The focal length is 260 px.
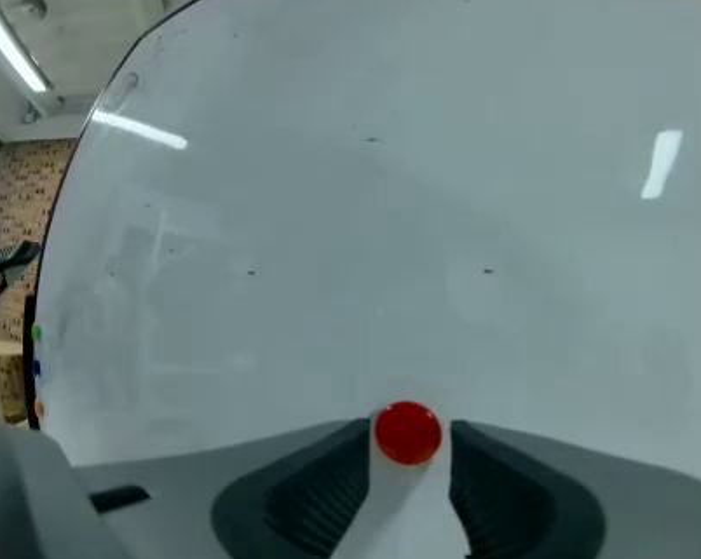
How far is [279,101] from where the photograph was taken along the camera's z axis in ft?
0.62

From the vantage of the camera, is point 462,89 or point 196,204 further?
point 196,204

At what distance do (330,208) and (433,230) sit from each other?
0.204 ft

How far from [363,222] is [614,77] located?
0.834 ft

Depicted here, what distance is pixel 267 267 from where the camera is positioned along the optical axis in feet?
0.52

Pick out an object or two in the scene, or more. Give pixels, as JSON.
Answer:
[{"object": "magnet", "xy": [410, 432]}]

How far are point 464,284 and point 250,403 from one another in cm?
13.8

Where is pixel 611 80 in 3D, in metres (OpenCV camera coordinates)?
(0.204, -0.174, 0.120)

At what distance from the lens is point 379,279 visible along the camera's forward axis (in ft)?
0.46

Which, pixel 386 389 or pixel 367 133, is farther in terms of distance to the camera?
pixel 367 133

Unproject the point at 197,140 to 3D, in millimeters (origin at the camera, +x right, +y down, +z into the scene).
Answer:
(-133, -116, 203)

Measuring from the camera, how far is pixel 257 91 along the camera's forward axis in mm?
200

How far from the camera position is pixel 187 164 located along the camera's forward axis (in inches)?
7.78

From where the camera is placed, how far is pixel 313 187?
163 millimetres

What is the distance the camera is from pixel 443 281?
0.431 ft

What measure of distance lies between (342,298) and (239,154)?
0.14m

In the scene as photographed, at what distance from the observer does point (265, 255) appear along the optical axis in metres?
0.16

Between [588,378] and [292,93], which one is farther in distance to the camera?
[292,93]
